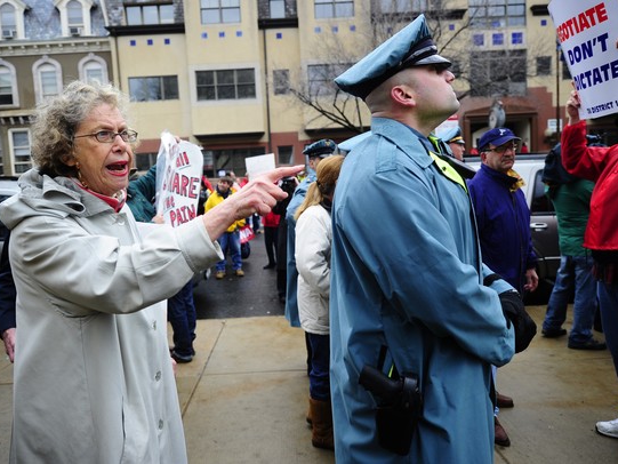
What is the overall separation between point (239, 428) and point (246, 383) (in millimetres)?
816

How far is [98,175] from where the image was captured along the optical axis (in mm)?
1825

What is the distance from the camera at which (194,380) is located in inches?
185

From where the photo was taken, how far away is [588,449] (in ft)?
11.0

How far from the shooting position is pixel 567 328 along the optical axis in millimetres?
5836

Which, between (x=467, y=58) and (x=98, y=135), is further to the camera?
(x=467, y=58)

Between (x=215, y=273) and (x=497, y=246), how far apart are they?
734 centimetres

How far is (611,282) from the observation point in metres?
3.19

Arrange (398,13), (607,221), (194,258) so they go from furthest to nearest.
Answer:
(398,13) > (607,221) > (194,258)

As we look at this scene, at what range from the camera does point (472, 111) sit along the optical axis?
79.4 feet

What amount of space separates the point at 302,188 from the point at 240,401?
2003 mm

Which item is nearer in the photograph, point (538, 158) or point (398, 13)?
point (538, 158)

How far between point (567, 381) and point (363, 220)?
365 centimetres

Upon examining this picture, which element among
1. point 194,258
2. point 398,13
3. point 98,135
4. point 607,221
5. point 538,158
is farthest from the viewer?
point 398,13

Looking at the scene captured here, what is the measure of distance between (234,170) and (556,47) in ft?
51.4

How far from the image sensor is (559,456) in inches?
129

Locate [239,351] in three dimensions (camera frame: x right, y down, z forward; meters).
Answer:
(-0.74, 1.27, 5.43)

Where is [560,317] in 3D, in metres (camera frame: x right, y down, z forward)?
(2.64, 0.89, 5.39)

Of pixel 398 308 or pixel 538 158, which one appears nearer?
pixel 398 308

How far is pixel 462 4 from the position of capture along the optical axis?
2290 cm

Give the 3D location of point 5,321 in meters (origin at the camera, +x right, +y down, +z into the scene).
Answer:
(-1.66, 0.49, 2.76)

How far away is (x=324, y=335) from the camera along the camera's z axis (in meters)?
3.52

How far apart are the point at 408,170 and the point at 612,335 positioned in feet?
8.27
